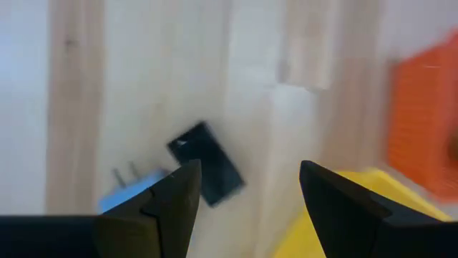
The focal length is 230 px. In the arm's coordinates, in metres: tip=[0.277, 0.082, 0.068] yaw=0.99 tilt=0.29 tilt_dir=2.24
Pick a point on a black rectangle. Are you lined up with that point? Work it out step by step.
Black rectangle: at (207, 167)
Spot straight below the gripper: (232, 143)
Offset right in the picture ≈ -0.021 m
Offset up in the picture ≈ -0.016 m
Picture right, in the arm's axes = (cos(yaw), sin(yaw)) = (cos(0.99), sin(0.99)) = (0.549, 0.836)
Picture up, in the arm's axes = (-sin(yaw), cos(yaw)) = (-0.836, 0.549)
Move = offset right × picture right + offset up × picture up = -0.021 × (0.549, 0.836) + (-0.016) × (-0.836, 0.549) = (0.002, -0.026) m
Target = tip + move = (0.277, 0.082) + (0.002, -0.026) = (0.279, 0.056) m
Distance to move = √(0.002² + (-0.026)²) = 0.026 m
Lined up (within 0.02 m)? 0.026 ≥ 0.02, so no
